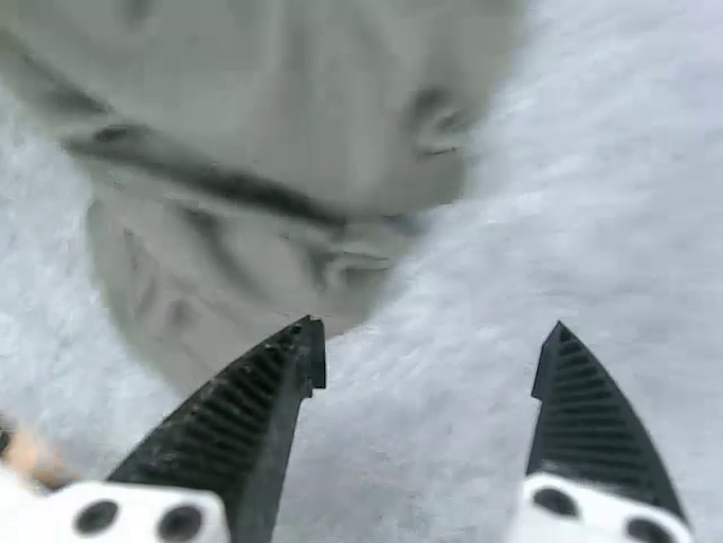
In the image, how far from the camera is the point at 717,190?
0.223 meters

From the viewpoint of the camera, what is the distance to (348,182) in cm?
21.3

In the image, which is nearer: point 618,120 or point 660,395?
point 618,120

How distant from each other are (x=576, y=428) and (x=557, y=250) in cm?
15.2

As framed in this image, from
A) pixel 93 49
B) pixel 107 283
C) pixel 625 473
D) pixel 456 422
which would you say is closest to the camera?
pixel 625 473

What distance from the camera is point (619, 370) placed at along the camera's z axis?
0.257 m

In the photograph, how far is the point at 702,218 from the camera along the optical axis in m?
0.228

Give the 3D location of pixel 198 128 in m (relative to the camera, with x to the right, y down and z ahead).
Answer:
(-0.062, -0.054, 0.202)

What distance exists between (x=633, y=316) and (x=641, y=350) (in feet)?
0.068

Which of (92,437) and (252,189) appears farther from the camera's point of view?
(92,437)

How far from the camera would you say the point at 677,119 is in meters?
0.210

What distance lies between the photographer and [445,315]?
0.240 m

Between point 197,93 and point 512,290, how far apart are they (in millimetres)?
159

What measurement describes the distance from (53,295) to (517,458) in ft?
0.793

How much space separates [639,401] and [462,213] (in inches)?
5.64

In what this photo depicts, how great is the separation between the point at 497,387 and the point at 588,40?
16.0 cm

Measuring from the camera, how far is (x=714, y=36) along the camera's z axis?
197 mm

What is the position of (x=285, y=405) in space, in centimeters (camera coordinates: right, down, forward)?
(-1.5, 3.0, 10.9)

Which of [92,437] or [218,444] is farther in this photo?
[92,437]

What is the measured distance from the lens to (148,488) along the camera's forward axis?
0.079 meters

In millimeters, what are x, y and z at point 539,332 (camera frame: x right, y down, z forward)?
(88, 32, 246)

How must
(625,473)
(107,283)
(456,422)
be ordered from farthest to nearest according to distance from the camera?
1. (456,422)
2. (107,283)
3. (625,473)

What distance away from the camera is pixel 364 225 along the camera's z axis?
221 mm
